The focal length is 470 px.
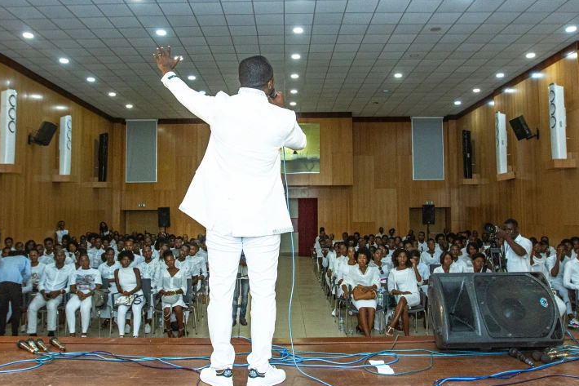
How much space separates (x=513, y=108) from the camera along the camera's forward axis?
1227 centimetres

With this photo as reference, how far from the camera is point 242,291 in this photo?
226 inches

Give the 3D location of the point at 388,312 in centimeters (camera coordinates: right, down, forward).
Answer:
(138, 167, 665)

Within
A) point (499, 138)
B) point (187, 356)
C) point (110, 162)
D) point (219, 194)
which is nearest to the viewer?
point (219, 194)

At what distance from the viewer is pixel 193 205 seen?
2.39 m

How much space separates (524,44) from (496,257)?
21.8ft

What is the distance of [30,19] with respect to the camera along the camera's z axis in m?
8.32

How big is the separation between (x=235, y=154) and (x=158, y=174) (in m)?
15.1

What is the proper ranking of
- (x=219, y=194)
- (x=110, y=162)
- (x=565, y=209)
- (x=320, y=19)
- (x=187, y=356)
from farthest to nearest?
(x=110, y=162) → (x=565, y=209) → (x=320, y=19) → (x=187, y=356) → (x=219, y=194)

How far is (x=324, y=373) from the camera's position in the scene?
2.49 meters

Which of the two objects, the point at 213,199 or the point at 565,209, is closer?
the point at 213,199

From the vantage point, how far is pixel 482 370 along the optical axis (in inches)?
99.5

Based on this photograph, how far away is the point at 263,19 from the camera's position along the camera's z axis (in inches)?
331

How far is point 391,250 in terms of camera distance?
10521 mm

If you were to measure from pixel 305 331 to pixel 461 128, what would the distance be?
1249 cm

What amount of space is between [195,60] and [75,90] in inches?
178

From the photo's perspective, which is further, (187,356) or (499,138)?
(499,138)

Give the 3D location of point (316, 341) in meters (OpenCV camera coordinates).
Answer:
(0.18, 0.95, 3.06)

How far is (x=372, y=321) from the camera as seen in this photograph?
612cm

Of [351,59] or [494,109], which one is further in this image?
[494,109]

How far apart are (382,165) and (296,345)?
14566 millimetres

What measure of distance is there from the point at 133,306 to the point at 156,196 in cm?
1106

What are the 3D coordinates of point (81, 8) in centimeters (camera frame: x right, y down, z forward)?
(-350, -309, 787)
